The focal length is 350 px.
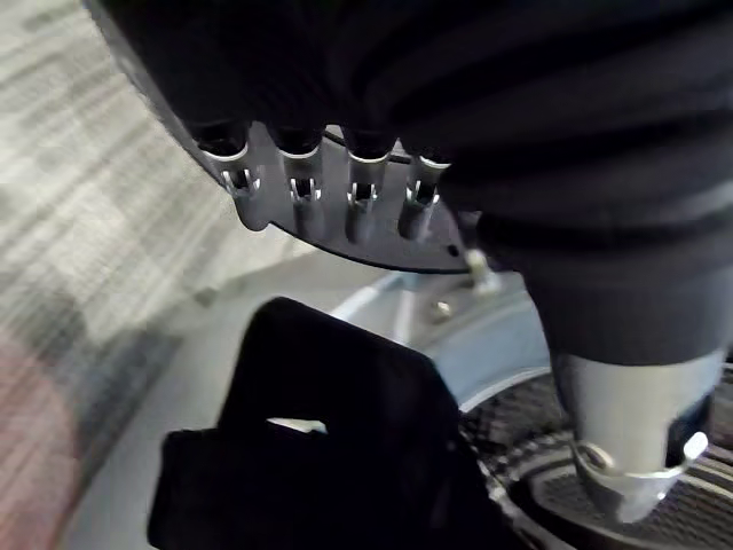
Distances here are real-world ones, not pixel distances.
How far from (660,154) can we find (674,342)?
4.4 cm

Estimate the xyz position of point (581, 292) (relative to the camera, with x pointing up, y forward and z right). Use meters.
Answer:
(-0.001, 0.067, 0.041)

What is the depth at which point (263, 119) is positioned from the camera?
0.079 m

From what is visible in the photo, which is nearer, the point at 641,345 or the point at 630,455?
the point at 641,345

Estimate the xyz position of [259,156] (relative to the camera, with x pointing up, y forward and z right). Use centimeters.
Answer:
(5.0, 13.3, -4.4)

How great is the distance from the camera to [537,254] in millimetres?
66

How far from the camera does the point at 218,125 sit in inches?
3.84

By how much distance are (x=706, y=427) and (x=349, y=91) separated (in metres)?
0.124

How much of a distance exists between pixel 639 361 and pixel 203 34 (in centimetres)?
10.9

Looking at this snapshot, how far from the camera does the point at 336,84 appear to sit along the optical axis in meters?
0.063

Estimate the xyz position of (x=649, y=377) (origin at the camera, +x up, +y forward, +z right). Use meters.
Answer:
(-0.020, 0.077, 0.062)

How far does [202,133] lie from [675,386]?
0.451 ft

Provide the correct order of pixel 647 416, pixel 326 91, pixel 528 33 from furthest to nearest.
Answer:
pixel 647 416 → pixel 326 91 → pixel 528 33

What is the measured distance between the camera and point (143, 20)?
0.062 m

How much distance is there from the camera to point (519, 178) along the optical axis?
0.192 feet

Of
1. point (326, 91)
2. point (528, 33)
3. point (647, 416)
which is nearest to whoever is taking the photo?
point (528, 33)

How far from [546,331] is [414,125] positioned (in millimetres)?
57

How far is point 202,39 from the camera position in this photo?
64mm

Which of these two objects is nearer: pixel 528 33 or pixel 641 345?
pixel 528 33

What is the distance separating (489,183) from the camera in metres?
0.062

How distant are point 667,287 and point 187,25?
0.097 m

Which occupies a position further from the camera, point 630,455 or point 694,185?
point 630,455

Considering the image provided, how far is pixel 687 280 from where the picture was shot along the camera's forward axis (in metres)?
0.059
